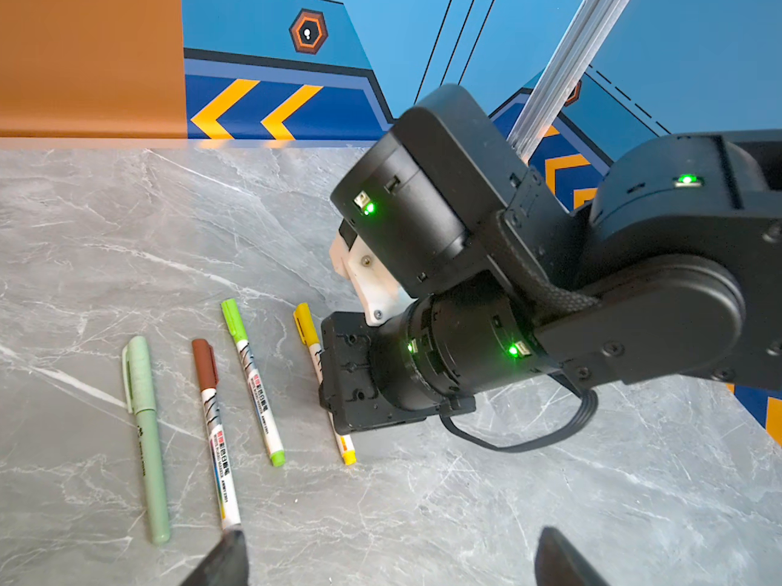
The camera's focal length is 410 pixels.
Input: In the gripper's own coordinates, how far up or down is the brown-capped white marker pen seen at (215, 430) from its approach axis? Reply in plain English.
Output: The TCP, moving up or down in the tool frame to center on the brown-capped white marker pen seen at (215, 430), needs to go 103 millimetres down.
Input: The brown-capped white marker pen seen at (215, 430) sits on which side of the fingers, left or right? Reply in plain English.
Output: The brown-capped white marker pen seen at (215, 430)? left.
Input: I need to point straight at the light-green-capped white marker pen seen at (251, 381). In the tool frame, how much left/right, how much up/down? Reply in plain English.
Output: It's 111 millimetres to the left and 92 millimetres down in the gripper's frame.
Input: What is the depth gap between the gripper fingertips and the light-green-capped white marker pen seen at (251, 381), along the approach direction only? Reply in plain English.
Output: 197 millimetres ahead.
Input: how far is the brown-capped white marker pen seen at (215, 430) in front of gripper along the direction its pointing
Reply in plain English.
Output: Estimated 158 millimetres.
